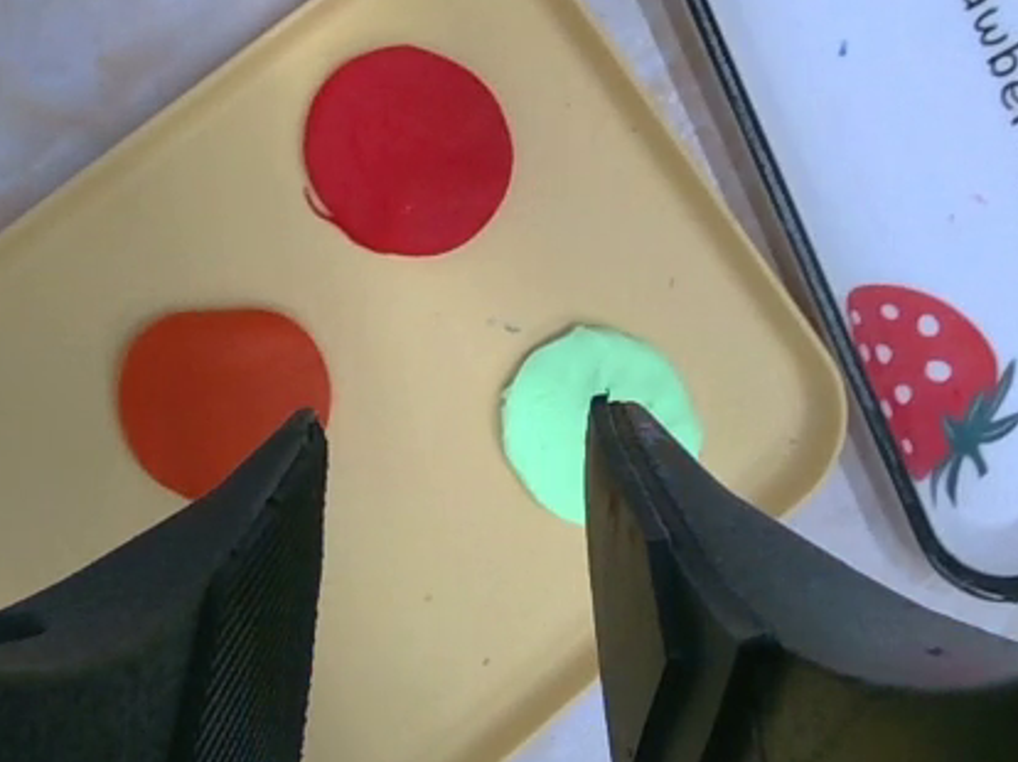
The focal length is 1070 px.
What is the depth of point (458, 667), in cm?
33.8
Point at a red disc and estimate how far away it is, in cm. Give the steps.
Location: (404, 114)
Endpoints: (409, 47), (409, 254)
Size in pixels = 254 - 47 = 207 px
Real size ≈ 6.1 cm
Distance = focal length × real size / size in pixels = 1070 × 6.1 / 207 = 31.5 cm
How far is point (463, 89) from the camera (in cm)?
32.0
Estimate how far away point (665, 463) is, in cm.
12.5
